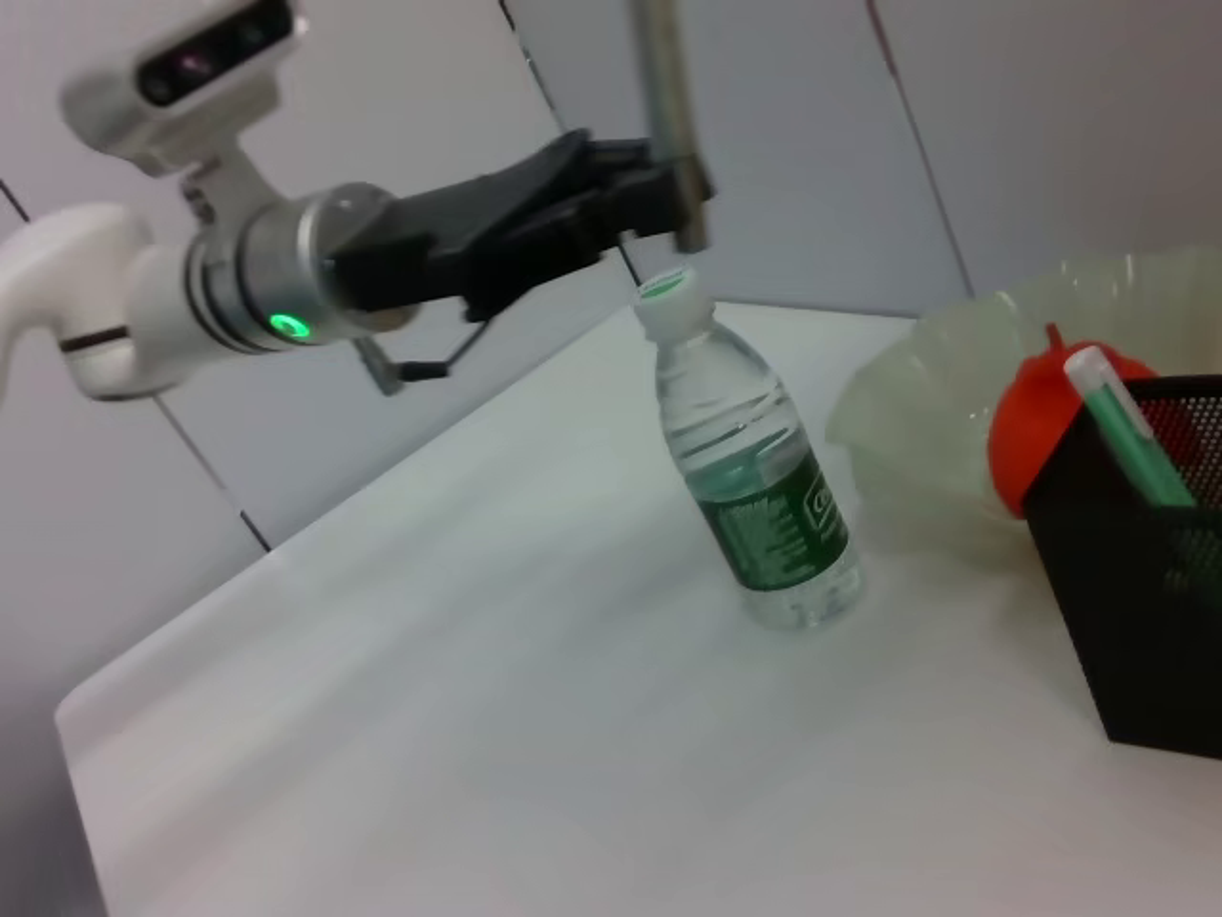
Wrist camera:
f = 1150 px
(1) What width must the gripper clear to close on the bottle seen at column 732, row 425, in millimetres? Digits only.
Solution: 56
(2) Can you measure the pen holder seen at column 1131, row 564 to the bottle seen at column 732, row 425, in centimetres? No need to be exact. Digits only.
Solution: 19
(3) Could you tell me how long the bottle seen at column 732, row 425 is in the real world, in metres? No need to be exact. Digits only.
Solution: 0.18
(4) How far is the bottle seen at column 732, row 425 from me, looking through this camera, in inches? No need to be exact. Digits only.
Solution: 20
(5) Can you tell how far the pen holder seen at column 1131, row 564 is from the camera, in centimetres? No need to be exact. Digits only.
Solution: 36
